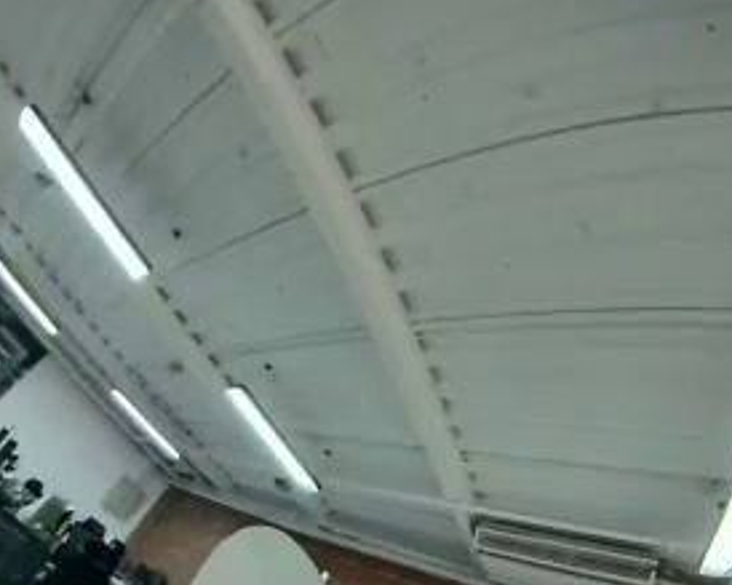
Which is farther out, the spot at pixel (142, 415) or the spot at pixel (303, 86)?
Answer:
spot at pixel (142, 415)
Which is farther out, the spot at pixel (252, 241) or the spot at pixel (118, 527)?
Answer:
spot at pixel (118, 527)
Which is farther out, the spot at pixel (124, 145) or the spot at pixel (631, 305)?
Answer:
spot at pixel (124, 145)
